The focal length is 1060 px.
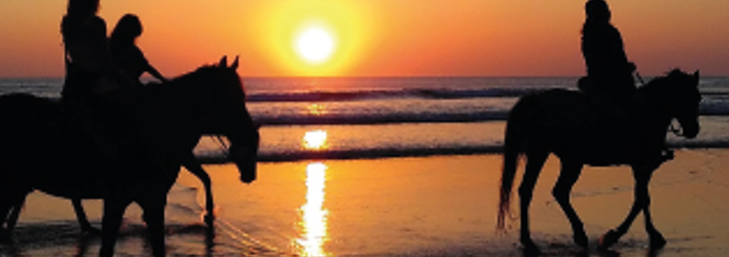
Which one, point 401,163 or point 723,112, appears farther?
point 723,112

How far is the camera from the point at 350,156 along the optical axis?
1780cm

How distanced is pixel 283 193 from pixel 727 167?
7.16m

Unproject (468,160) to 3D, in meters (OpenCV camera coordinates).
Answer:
(1.66, 0.52, 16.89)

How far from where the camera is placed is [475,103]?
4392 cm

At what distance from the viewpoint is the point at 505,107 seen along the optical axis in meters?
37.8

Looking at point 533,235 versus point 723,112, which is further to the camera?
point 723,112

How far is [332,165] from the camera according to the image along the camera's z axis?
16.3 meters

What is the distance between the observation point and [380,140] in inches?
850

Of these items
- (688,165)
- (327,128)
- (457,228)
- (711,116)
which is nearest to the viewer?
(457,228)

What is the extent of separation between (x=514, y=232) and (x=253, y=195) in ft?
12.4

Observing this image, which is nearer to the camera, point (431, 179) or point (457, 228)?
point (457, 228)

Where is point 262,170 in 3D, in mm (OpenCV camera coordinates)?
(-1494, 611, 15443)

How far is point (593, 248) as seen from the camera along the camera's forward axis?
8.84 meters

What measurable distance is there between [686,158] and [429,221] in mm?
8561

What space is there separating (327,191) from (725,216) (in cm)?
458

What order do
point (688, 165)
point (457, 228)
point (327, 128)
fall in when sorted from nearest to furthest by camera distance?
point (457, 228) → point (688, 165) → point (327, 128)

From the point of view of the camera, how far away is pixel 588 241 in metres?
9.13

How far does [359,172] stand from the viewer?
15106 mm

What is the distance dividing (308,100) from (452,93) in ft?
29.4

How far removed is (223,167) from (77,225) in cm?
588

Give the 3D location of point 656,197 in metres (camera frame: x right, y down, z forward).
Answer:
(3.29, 0.78, 12.01)

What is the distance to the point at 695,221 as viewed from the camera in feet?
33.8
